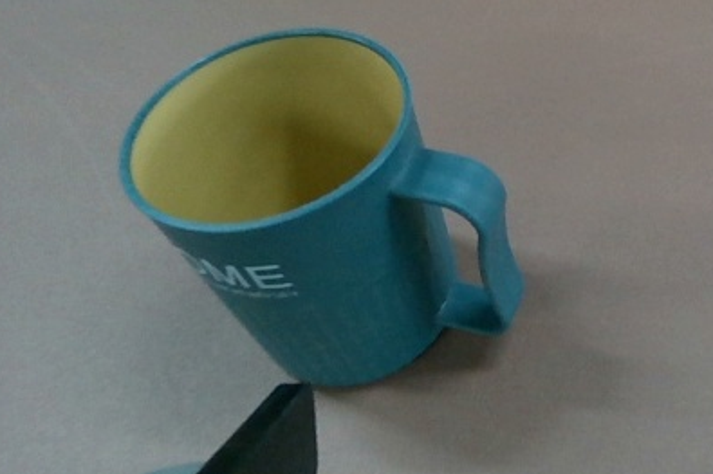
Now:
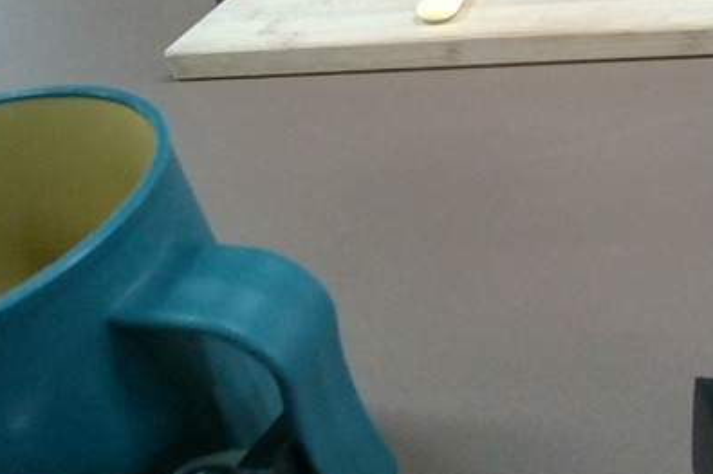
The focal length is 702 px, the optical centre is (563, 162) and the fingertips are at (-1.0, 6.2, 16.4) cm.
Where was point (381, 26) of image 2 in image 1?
out of view
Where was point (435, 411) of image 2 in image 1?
[543, 253]
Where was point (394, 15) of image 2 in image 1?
out of view
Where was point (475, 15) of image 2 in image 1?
out of view
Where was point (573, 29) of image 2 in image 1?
out of view
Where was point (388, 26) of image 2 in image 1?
out of view
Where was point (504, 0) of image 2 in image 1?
out of view
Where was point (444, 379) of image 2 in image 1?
[548, 231]
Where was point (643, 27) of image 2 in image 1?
out of view
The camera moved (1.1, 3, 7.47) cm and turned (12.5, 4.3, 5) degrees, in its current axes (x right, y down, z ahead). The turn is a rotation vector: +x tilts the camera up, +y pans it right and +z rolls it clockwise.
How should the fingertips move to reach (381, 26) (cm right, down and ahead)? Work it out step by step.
Same point in image 1: out of view, so can't triangulate
Depth by eye: about 36.4 cm
Right of the camera = (x - centre x) * depth / focal length = (381 - 563) * 36.4 / 702 = -9.4 cm
Down from the camera = (y - centre y) * depth / focal length = (26 - 162) * 36.4 / 702 = -7.1 cm
From the fingertips = (right, down, depth) - fingertips = (-9.4, -7.1, 36.4) - (-1.0, 6.2, 16.4) = (-8.4, -13.3, 20.0) cm
Between the fingers? no
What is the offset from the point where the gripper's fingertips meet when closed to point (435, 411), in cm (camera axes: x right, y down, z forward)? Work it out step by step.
Same point in image 1: (543, 253)
Lens distortion: small
Without the rotation = (543, 253) rotated by (-12.5, -4.3, -5) degrees = (503, 421)
Shift in x = 503 - 435 = 68 px
Pixels from centre = 503 - 563 = -60 px
Depth = (focal length * move right - pixels from centre * move ahead) / shift = (702 * 1.1 - (-60) * 7.47) / 68 = (772.2 - (-448.2)) / 68 = 1220.4 / 68 = 17.9 cm
Right of the camera = (x - centre x) * depth / focal length = (435 - 563) * 17.9 / 702 = -3.3 cm
Down from the camera = (y - centre y) * depth / focal length = (411 - 162) * 17.9 / 702 = 6.3 cm
From the fingertips = (right, down, depth) - fingertips = (-3.3, 6.3, 17.9) - (-1.0, 6.2, 16.4) = (-2.3, 0.1, 1.5) cm
Between the fingers? maybe
